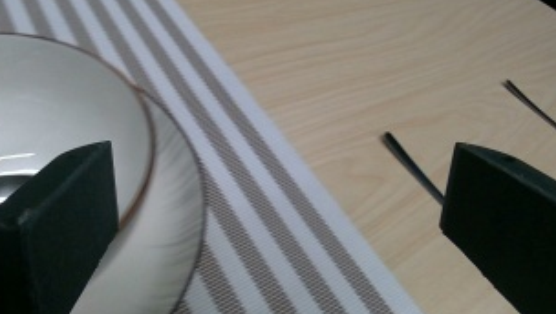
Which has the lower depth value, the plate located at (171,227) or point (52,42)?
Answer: Point (52,42), I think.
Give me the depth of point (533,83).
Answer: I'd say 40.9 cm.
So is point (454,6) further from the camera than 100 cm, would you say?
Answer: no
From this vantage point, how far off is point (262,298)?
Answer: Roughly 19.9 cm.
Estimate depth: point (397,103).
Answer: That's 32.8 cm.
